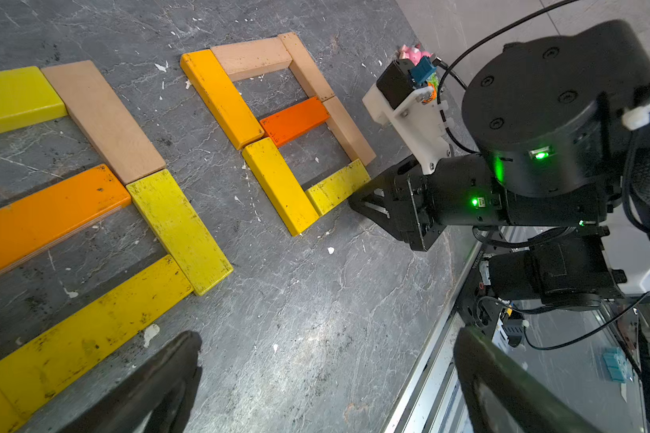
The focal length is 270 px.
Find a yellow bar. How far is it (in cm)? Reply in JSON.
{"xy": [160, 201], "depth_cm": 19.1}
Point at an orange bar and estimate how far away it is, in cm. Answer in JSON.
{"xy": [302, 117], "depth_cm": 29.3}
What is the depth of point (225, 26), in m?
0.290
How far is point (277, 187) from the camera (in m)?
0.247
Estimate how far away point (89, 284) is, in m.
0.167
